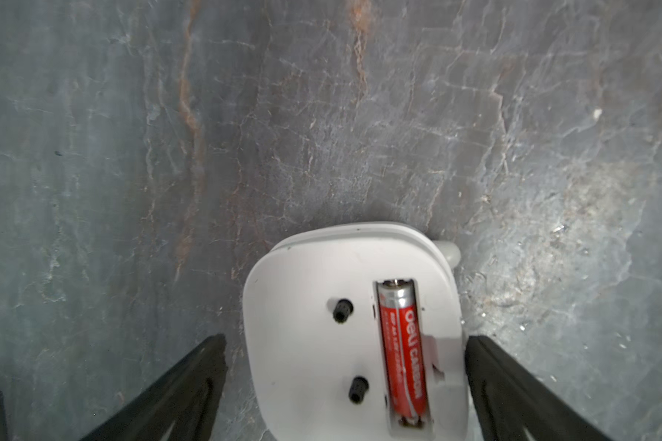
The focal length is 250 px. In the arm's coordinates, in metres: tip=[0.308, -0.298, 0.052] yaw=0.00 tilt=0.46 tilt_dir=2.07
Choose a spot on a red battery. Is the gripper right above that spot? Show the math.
Red battery: at (404, 351)
Spot straight below the gripper: (344, 345)
Error right in the picture ≈ 0.024 m
Error up in the picture ≈ 0.002 m
Picture right, in the arm's axes = (cos(yaw), sin(yaw)) = (cos(0.00), sin(0.00)) = (1.000, 0.000)
Picture up, in the arm's axes = (-sin(yaw), cos(yaw)) = (0.000, 1.000)
Move = error right · picture right + error up · picture up = 0.024 · (1.000, 0.000) + 0.002 · (0.000, 1.000) = (0.024, 0.002) m
Target = tip + move = (0.308, -0.298) + (0.024, 0.002) = (0.332, -0.296) m
Length of the move = √(0.024² + 0.002²) = 0.024 m
Lined up (within 0.02 m)? 0.024 ≥ 0.02, so no
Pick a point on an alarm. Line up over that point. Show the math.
Alarm: at (328, 315)
Spot straight below the gripper: (344, 345)
Error right in the picture ≈ -0.006 m
Error up in the picture ≈ 0.011 m
Picture right, in the arm's axes = (cos(yaw), sin(yaw)) = (cos(0.00), sin(0.00)) = (1.000, 0.000)
Picture up, in the arm's axes = (-sin(yaw), cos(yaw)) = (0.000, 1.000)
Move = error right · picture right + error up · picture up = -0.006 · (1.000, 0.000) + 0.011 · (0.000, 1.000) = (-0.006, 0.011) m
Target = tip + move = (0.308, -0.298) + (-0.006, 0.011) = (0.302, -0.287) m
Length of the move = √((-0.006)² + 0.011²) = 0.013 m
Lined up already (within 0.02 m)? 0.013 < 0.02, so yes
